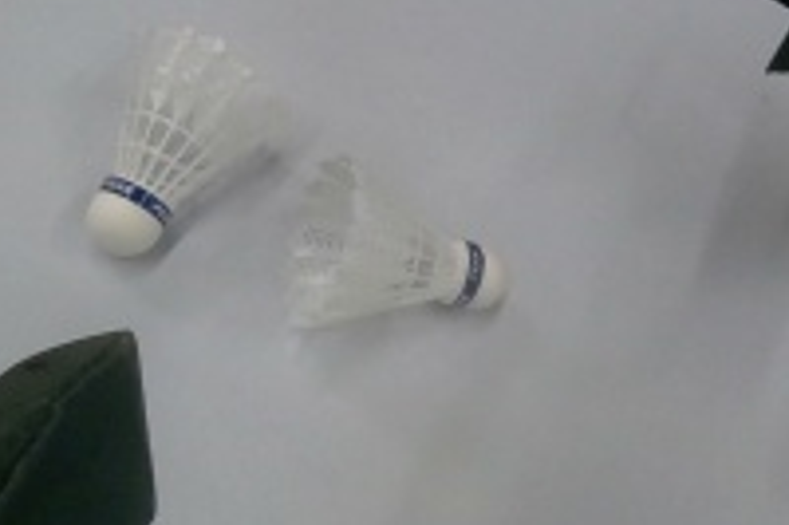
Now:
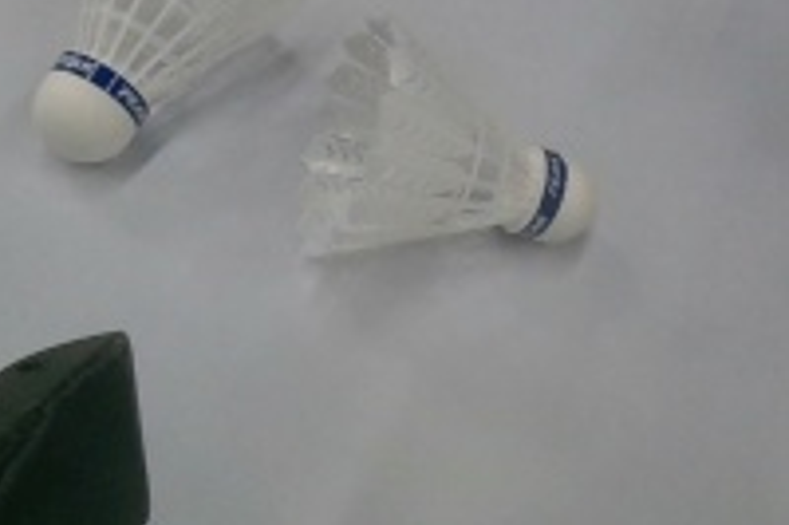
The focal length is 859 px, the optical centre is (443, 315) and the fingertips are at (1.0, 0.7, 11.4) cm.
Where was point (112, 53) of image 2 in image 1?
[145, 177]
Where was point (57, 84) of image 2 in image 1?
[103, 202]
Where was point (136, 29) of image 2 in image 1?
[163, 159]
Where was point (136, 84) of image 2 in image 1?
[162, 199]
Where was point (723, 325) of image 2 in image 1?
[605, 371]
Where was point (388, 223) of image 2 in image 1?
[352, 300]
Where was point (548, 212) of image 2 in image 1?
[470, 292]
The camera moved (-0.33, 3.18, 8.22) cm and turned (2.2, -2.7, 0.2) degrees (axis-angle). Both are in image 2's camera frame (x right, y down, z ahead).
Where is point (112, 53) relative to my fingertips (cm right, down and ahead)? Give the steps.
Same point in image 1: (145, 177)
Lens distortion: small
With the camera's turn undone = (145, 177) rotated by (-2.2, 2.7, -0.2) degrees = (191, 213)
Disparity in y = 213 − 53 = 160 px
Pixels from centre = 213 − 315 = -102 px
Depth = (focal length × move down − pixels from centre × move ahead) / disparity = (859 × 3.18 − (-102) × 8.22) / 160 = (2731.62 − (-838.44)) / 160 = 3570.06 / 160 = 22.3 cm
Right of the camera = (x − centre x) × depth / focal length = (112 − 443) × 22.3 / 859 = -8.6 cm
Down from the camera = (y − centre y) × depth / focal length = (53 − 315) × 22.3 / 859 = -6.8 cm
Offset = (right, down, depth) − fingertips = (-8.6, -6.8, 22.3) − (1.0, 0.7, 11.4) = (-9.6, -7.5, 10.9) cm
Between the fingers? no
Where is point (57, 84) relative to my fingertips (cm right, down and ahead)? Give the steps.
Same point in image 1: (103, 202)
Lens distortion: small
With the camera's turn undone = (103, 202) rotated by (-2.2, 2.7, -0.2) degrees = (150, 238)
Disparity in y = 238 − 84 = 154 px
Pixels from centre = 238 − 315 = -77 px
Depth = (focal length × move down − pixels from centre × move ahead) / disparity = (859 × 3.18 − (-77) × 8.22) / 154 = (2731.62 − (-632.94)) / 154 = 3364.56 / 154 = 21.8 cm
Right of the camera = (x − centre x) × depth / focal length = (57 − 443) × 21.8 / 859 = -9.8 cm
Down from the camera = (y − centre y) × depth / focal length = (84 − 315) × 21.8 / 859 = -5.9 cm
Offset = (right, down, depth) − fingertips = (-9.8, -5.9, 21.8) − (1.0, 0.7, 11.4) = (-10.8, -6.6, 10.4) cm
Between the fingers? no
